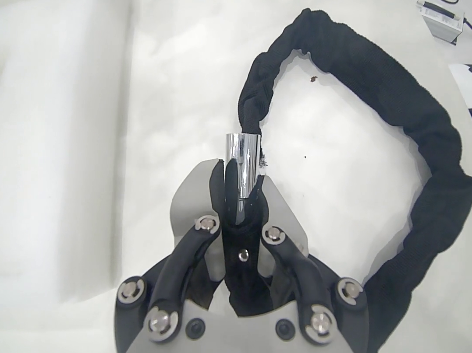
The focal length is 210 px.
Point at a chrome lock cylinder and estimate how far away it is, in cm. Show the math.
Location: (243, 157)
Edges: (240, 221), (243, 133)
Span in pixels = √((243 - 240)² + (221 - 133)²) = 88 px
Actual span ≈ 4.9 cm
Distance from the camera = focal length · actual span / span in pixels = 210 · 4.9 / 88 = 11.7 cm
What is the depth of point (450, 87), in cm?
16.5
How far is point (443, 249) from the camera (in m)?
0.121
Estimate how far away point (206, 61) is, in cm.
17.6
